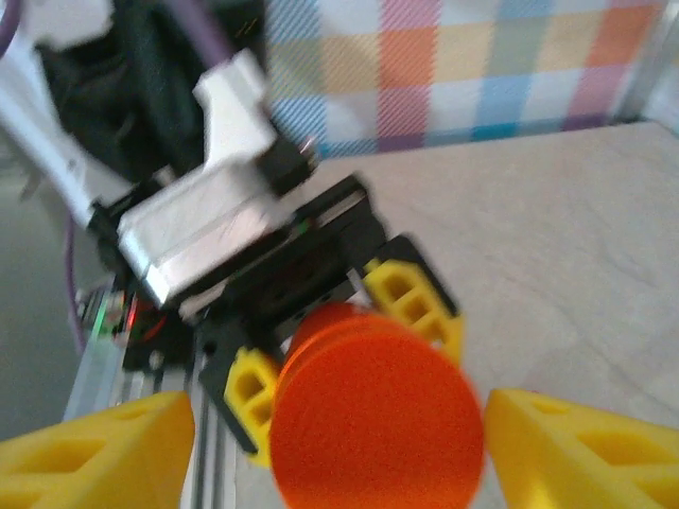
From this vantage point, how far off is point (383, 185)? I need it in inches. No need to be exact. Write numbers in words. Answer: twenty-four inches
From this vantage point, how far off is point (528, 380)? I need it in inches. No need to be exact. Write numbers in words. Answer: fifteen inches
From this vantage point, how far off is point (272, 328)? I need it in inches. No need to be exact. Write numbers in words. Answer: eight inches
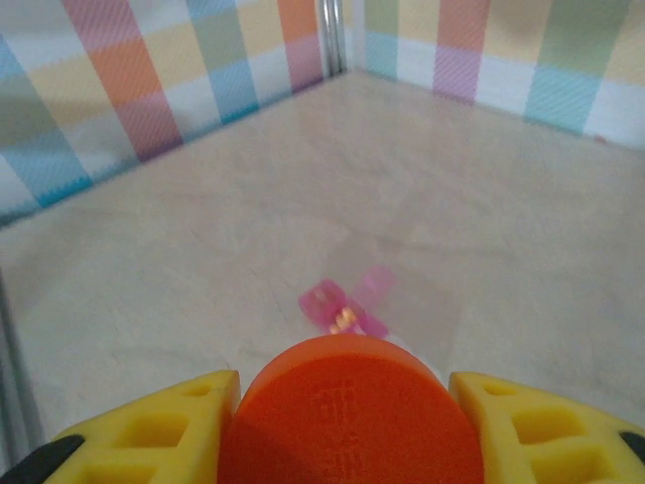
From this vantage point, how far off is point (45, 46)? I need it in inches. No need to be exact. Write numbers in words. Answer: twenty-two inches
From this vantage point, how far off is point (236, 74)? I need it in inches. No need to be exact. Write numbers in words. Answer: thirty inches
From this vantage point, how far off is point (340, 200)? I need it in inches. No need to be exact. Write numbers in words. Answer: twenty inches
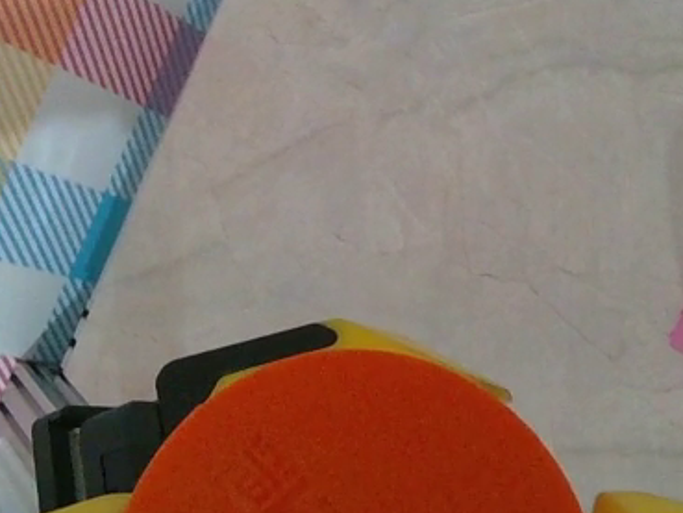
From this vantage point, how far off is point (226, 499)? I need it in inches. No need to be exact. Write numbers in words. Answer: three inches
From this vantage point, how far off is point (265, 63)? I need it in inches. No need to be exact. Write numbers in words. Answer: twenty-two inches
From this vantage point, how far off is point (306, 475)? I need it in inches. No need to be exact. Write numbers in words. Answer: three inches
